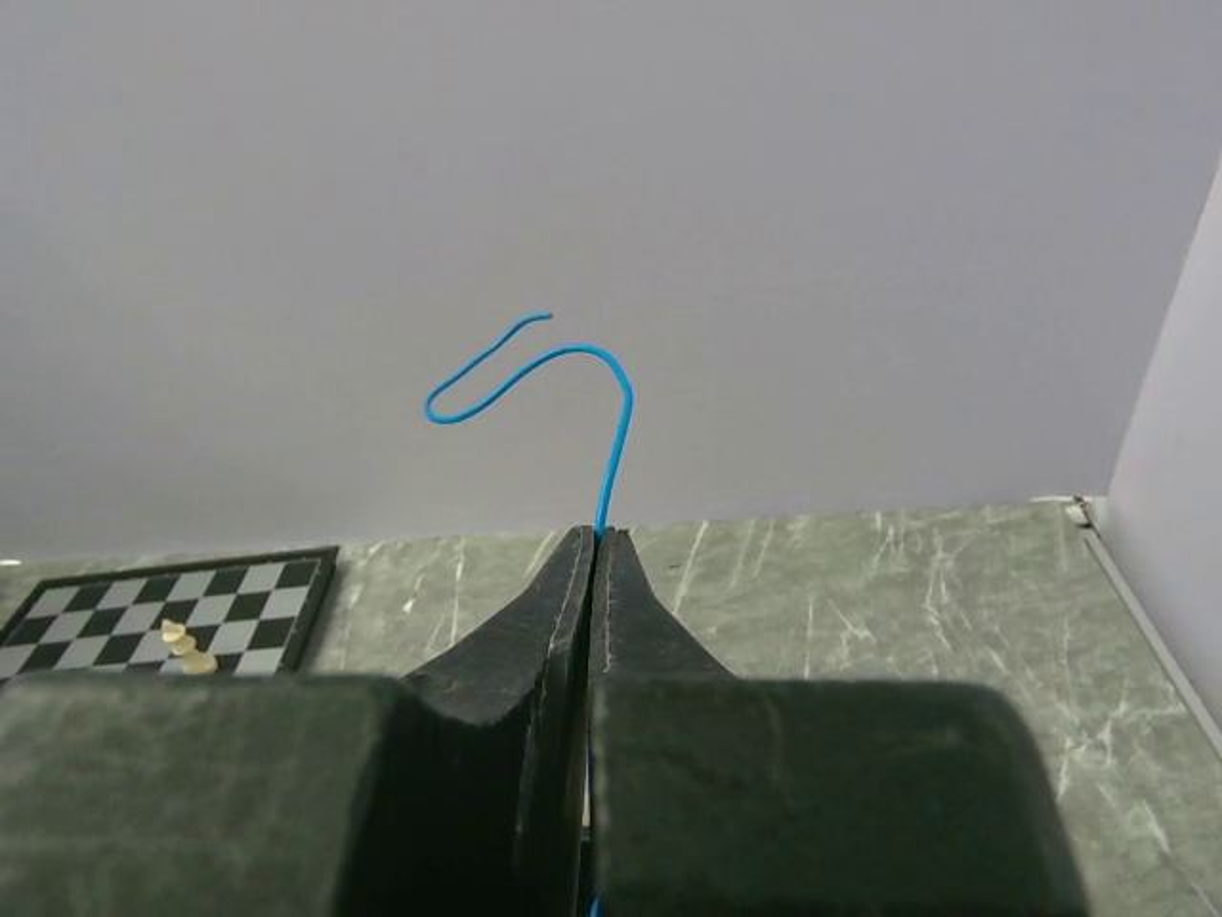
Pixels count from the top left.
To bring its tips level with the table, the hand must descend 395 mm.
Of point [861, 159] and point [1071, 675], point [861, 159] is higher.
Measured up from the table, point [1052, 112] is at 342 mm.
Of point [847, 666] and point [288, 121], point [847, 666] is lower.
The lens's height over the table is 499 mm.
